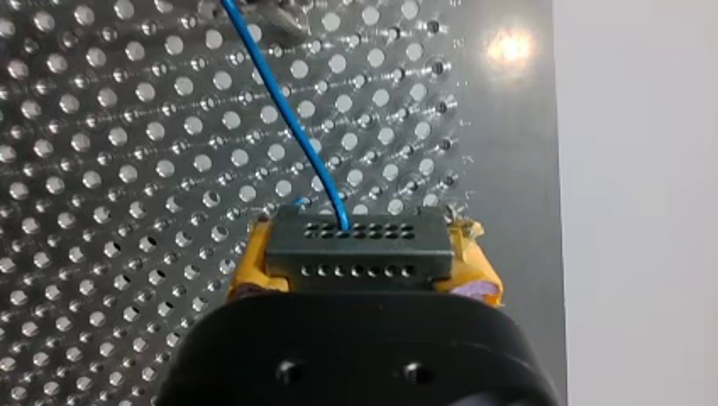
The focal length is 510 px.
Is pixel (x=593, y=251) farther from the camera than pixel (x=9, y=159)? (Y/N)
Y
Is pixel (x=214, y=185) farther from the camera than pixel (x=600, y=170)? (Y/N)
N
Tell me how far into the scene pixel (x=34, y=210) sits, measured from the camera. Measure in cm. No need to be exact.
Roughly 28 cm from the viewpoint.
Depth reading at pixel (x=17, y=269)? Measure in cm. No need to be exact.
About 29 cm.
